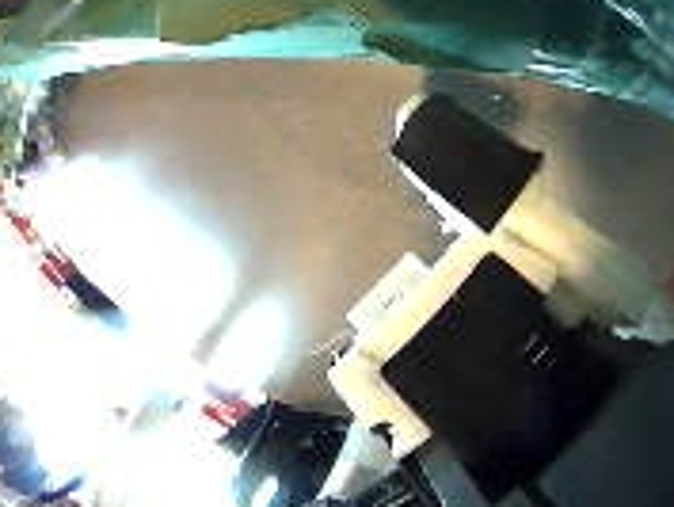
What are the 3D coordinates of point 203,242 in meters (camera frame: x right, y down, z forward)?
(-0.084, -0.005, 0.171)

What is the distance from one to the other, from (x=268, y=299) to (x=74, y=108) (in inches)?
7.49

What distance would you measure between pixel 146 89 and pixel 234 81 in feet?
0.177

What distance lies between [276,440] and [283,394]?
21.1cm

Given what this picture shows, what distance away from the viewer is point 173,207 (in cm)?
15.7

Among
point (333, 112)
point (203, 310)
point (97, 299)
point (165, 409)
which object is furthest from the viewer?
point (97, 299)

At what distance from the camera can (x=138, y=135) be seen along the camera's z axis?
12.2 centimetres

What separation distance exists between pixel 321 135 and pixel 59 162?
26.7 cm

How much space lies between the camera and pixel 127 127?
0.395 ft

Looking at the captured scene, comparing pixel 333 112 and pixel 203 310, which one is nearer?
pixel 333 112

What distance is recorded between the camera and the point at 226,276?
7.50 inches

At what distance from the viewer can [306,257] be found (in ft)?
0.471

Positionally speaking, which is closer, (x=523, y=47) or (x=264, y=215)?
(x=523, y=47)

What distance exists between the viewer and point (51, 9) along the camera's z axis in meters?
0.034

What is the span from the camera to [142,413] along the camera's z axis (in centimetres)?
49.1

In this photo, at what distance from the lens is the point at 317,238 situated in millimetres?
131

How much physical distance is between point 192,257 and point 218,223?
60mm

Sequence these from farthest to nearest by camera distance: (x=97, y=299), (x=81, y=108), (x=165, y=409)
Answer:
(x=97, y=299) > (x=165, y=409) > (x=81, y=108)

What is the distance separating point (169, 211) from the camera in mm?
162

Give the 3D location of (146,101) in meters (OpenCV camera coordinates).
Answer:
(-0.089, -0.069, 0.103)

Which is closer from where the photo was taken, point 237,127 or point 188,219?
point 237,127

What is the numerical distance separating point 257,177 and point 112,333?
127.4 centimetres

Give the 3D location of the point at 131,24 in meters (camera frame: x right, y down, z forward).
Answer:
(-0.044, -0.049, 0.039)
